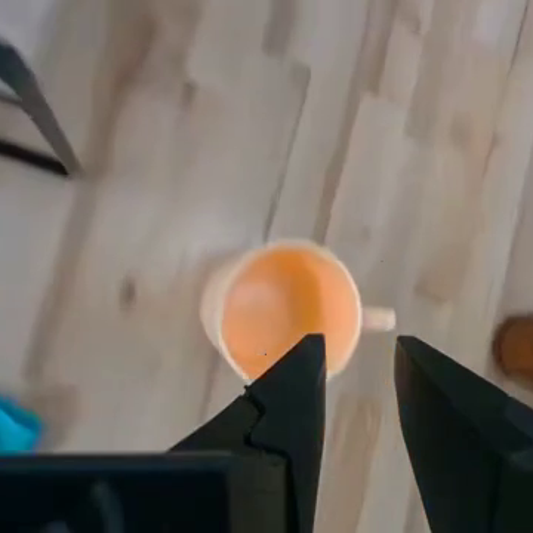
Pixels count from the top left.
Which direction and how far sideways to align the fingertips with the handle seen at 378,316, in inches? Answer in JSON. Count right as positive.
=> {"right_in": 1.1}
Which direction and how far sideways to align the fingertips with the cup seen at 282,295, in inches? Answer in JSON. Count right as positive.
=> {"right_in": -1.4}
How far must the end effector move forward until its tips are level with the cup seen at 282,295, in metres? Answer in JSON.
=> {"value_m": 0.219}
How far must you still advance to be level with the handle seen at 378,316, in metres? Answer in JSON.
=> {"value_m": 0.183}
